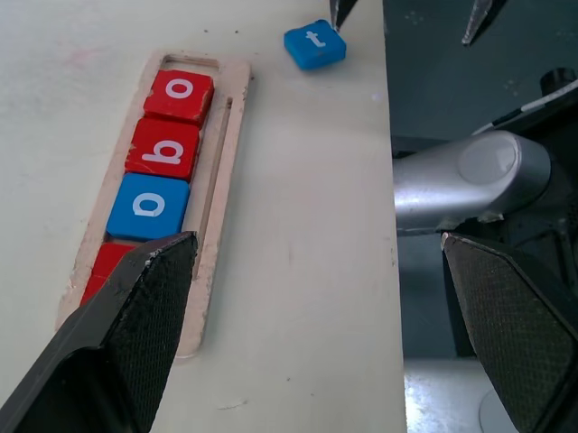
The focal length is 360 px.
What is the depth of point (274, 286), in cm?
16.3
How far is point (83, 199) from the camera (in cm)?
17.0
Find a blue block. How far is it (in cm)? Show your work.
Pixel: (149, 207)
Edges: (115, 203), (183, 214)
Size in the image = √((183 - 115)² + (214 - 203)²) = 69 px
True size ≈ 3.1 cm
Depth = focal length × true size / size in the image = 360 × 3.1 / 69 = 16.2 cm
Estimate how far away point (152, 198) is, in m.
0.164
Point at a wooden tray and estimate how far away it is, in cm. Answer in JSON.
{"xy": [231, 74], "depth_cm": 20.8}
